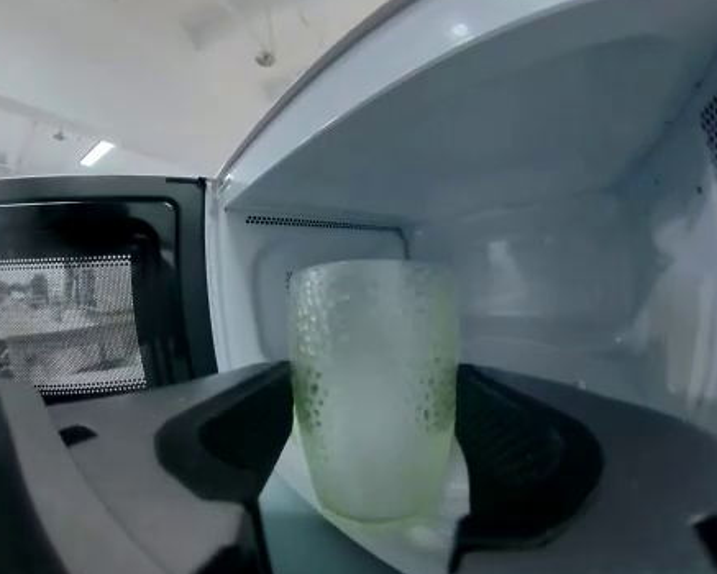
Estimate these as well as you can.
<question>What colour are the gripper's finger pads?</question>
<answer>Black</answer>
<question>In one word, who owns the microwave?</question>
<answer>The photo can't tell me who owns it.</answer>
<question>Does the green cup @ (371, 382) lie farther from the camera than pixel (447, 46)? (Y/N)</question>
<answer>Y</answer>
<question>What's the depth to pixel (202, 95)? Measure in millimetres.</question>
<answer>Approx. 2272 millimetres</answer>
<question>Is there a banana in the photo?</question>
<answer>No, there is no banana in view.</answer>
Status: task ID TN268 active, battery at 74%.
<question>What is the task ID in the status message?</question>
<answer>The task ID is TN268.</answer>
